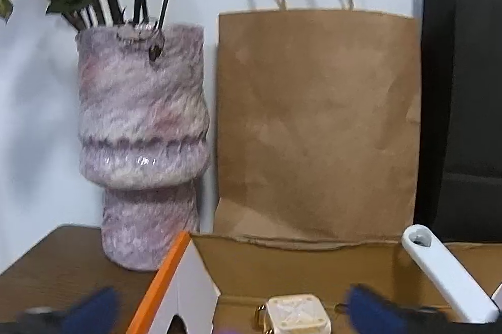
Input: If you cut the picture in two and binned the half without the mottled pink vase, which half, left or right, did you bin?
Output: Right
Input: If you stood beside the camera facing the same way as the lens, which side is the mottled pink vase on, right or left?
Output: Left
